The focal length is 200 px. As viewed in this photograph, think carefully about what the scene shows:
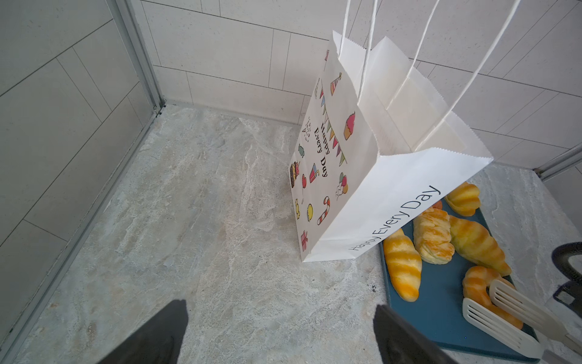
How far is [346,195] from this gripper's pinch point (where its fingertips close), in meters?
0.146

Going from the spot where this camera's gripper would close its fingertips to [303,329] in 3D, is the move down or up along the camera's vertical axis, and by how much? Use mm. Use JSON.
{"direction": "down", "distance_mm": 155}

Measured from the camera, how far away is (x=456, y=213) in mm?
494

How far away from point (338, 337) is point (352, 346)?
0.025 metres

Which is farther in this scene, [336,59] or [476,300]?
[476,300]

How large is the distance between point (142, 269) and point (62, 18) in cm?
39.8

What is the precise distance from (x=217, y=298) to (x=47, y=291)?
259 millimetres

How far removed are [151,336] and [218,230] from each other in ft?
1.092

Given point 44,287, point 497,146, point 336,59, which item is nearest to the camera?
point 336,59

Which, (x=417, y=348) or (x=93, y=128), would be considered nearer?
(x=417, y=348)

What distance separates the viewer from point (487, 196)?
54.5cm

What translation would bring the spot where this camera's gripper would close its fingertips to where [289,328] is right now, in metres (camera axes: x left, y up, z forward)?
(-0.013, -0.152, 0.232)

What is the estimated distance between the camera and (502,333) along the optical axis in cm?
33.7

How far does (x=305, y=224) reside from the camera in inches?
14.00

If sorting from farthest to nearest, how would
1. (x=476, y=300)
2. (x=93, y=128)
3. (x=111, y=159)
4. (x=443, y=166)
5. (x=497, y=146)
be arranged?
(x=497, y=146) → (x=111, y=159) → (x=93, y=128) → (x=476, y=300) → (x=443, y=166)

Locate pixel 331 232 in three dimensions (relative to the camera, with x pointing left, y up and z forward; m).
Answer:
(-0.067, -0.052, 0.278)

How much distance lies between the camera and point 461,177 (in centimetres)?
18.9

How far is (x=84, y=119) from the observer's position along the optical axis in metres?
0.388

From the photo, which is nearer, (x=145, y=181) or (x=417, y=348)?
(x=417, y=348)

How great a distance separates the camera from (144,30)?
45.8 centimetres

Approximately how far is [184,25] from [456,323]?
772 millimetres

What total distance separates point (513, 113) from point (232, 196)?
734 millimetres

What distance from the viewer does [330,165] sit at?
25.4cm

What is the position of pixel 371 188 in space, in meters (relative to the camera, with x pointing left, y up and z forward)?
(-0.086, 0.003, 0.196)

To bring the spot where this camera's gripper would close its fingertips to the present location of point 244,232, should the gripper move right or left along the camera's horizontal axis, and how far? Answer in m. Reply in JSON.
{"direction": "left", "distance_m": 0.072}

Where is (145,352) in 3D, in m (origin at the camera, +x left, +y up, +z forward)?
(0.043, -0.047, 0.065)

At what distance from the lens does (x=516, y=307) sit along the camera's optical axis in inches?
14.51
